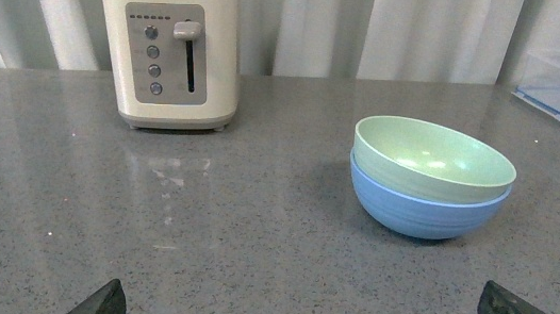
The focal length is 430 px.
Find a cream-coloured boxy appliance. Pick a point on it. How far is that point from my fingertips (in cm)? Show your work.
Where the fingertips would meet: at (295, 296), depth ≈ 10.2 cm
Cream-coloured boxy appliance: at (169, 7), depth ≈ 45.0 cm
Forward = object depth - fingertip depth = 45.0 - 10.2 = 34.8 cm
Right of the fingertips ≈ -10.3 cm
Down from the fingertips ≈ -23.3 cm
Distance = √(forward² + right² + down²) = √(34.8² + (-10.3)² + (-23.3)²) = 43.1 cm
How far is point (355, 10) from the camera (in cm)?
73.4
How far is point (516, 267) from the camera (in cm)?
34.3
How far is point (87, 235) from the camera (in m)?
0.359
